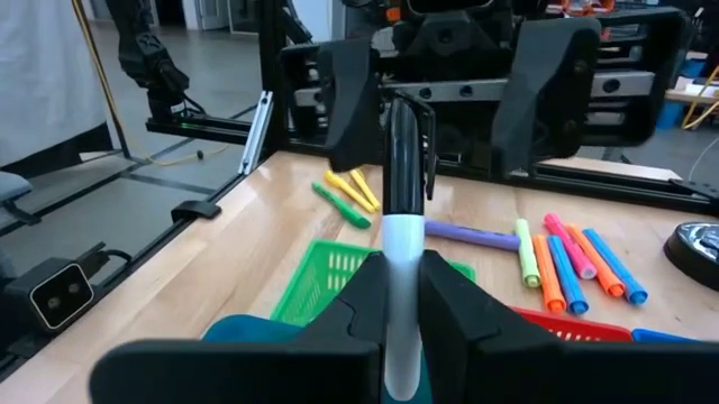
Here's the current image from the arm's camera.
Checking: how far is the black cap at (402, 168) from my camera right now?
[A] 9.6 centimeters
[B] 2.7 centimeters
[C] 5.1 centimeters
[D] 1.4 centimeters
[A] 9.6 centimeters
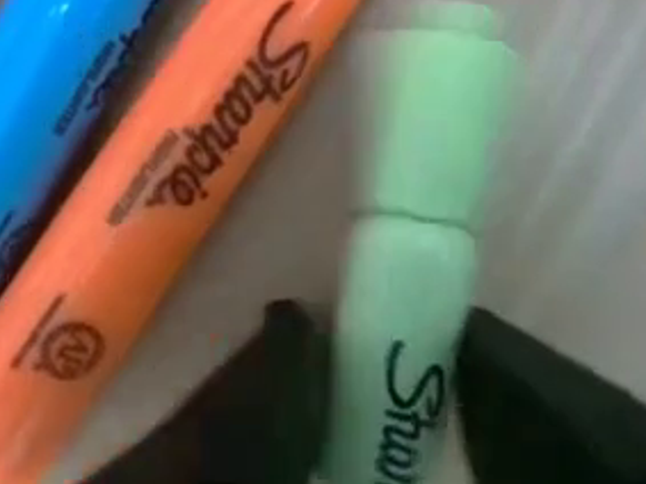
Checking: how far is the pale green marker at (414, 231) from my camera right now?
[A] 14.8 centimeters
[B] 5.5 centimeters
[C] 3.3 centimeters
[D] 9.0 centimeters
[D] 9.0 centimeters
